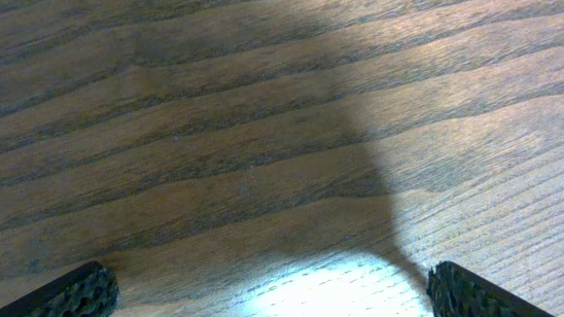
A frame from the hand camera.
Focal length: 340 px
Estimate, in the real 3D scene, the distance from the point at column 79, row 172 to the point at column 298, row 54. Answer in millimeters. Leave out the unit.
70
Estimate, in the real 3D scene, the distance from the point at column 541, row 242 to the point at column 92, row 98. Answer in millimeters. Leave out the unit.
157
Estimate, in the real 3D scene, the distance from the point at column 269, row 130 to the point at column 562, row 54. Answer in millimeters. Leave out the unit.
103
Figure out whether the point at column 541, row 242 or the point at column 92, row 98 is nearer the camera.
point at column 92, row 98
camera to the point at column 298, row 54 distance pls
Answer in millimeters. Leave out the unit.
98
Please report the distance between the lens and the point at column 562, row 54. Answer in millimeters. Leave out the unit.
115
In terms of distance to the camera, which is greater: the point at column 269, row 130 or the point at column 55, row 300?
point at column 269, row 130
